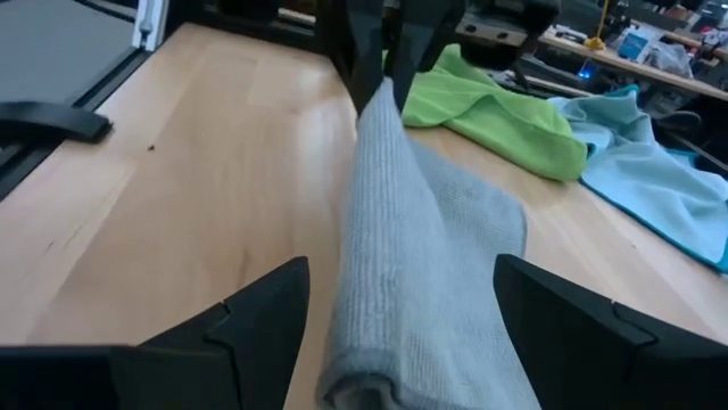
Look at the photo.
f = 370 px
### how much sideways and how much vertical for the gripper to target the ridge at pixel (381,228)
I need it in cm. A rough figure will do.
Left 1 centimetre; up 1 centimetre

